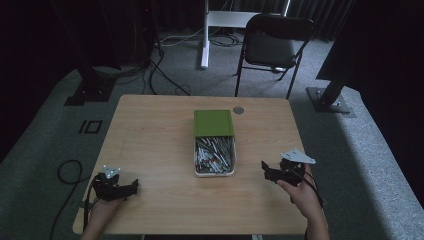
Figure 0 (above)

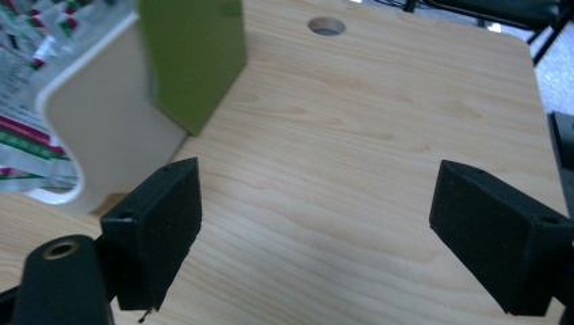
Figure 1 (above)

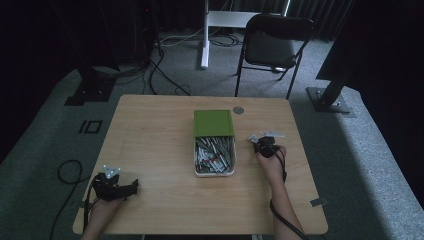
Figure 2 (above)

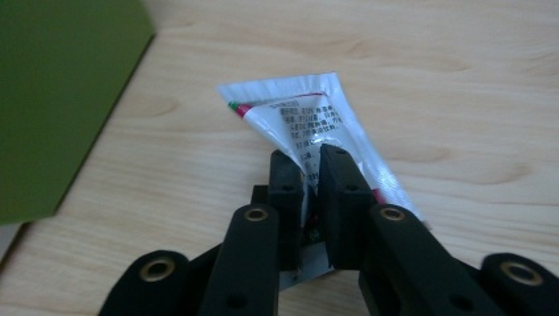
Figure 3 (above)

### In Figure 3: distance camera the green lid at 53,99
about 4.5in

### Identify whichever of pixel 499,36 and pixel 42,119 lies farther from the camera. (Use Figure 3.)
pixel 499,36

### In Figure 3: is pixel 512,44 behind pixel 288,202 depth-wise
yep

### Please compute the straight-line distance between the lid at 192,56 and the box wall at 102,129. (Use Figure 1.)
about 3.5in

